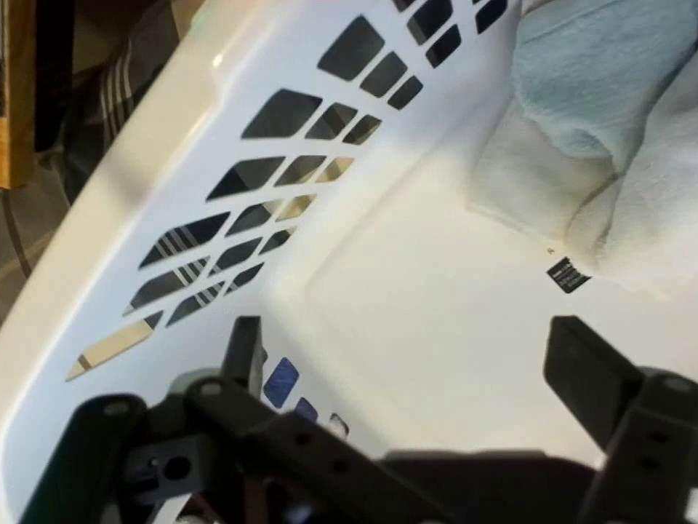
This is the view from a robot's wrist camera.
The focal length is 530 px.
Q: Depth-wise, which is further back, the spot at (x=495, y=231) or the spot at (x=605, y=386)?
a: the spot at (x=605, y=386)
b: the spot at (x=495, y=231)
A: b
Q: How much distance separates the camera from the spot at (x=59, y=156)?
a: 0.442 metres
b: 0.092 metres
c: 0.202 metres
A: a
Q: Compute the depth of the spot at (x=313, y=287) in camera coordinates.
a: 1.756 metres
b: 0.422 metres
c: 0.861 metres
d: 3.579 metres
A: b
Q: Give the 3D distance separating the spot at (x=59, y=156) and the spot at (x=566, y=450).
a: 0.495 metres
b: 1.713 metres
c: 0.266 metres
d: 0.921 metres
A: a
